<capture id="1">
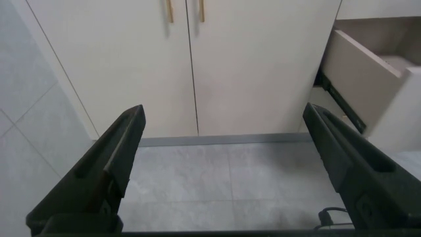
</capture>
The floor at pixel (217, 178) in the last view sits 84.9 centimeters from the camera.
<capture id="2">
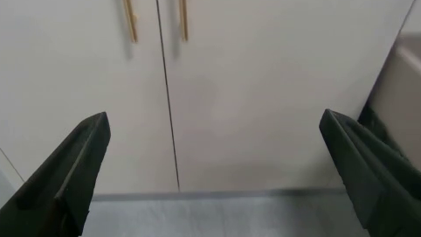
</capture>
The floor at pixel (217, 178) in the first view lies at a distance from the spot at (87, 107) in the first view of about 54.6 centimeters.
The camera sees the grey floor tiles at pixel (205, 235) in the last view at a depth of 78.5 centimeters.
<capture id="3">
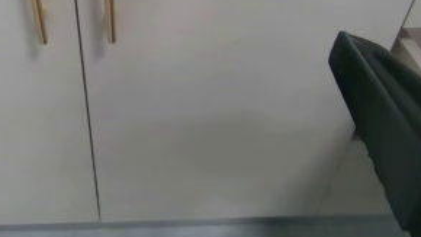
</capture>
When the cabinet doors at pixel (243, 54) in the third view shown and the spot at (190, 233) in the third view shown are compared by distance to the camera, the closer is the cabinet doors at pixel (243, 54) in the third view shown.
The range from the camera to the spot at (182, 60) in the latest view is 62.1 centimeters.
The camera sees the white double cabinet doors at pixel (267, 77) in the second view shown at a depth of 55.5 centimeters.
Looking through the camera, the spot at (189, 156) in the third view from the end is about 93.6 centimeters away.
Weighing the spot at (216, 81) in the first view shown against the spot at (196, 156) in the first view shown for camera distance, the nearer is the spot at (216, 81) in the first view shown.
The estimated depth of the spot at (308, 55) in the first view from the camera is 66.2 centimeters.
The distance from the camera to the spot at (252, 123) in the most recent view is 74.0 centimeters.
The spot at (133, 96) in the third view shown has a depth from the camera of 65.5 centimeters.
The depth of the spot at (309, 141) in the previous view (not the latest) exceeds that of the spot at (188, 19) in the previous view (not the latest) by 20.8 centimeters.
